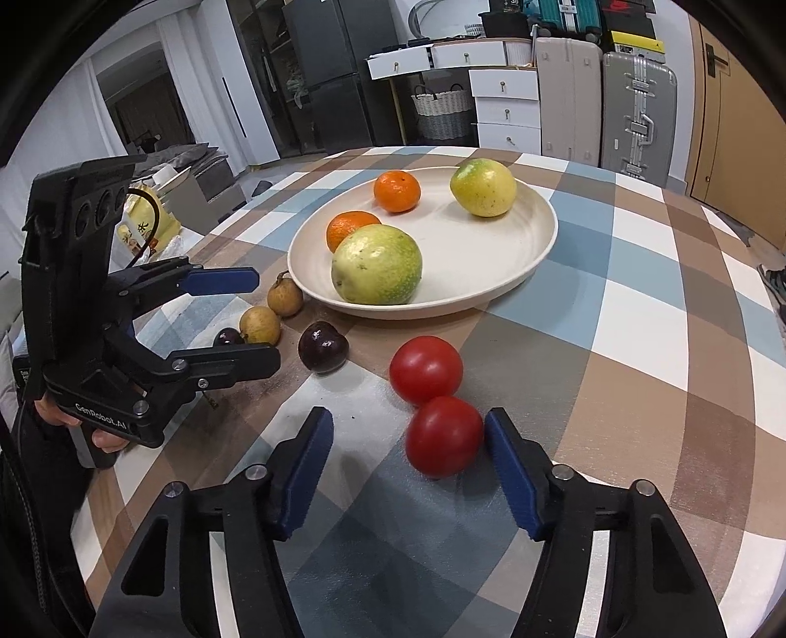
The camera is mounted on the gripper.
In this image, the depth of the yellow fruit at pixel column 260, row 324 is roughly 19 centimeters.
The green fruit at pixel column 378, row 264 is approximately 5 centimeters in width.
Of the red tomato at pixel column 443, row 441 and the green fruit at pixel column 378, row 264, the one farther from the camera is the green fruit.
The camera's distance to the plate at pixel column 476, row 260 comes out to 22 centimeters.
